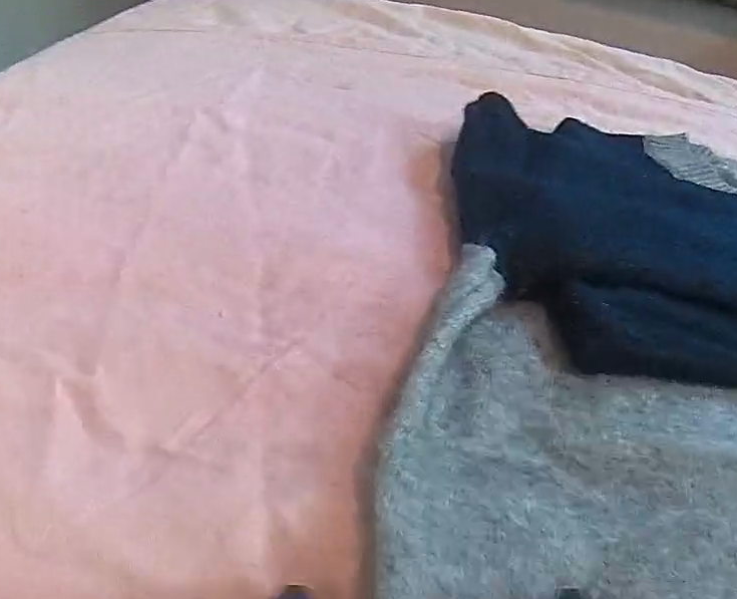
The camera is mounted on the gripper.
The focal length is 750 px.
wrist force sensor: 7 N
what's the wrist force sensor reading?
7 newtons
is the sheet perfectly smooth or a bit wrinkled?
a bit wrinkled
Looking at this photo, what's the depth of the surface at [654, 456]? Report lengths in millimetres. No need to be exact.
179
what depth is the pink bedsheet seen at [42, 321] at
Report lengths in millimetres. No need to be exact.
210
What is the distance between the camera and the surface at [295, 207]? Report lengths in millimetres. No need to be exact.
274
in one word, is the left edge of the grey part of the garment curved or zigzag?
curved
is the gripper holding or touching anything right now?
it doesn't look like it's holding anything.
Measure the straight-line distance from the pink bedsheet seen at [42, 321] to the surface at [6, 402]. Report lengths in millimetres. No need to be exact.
36
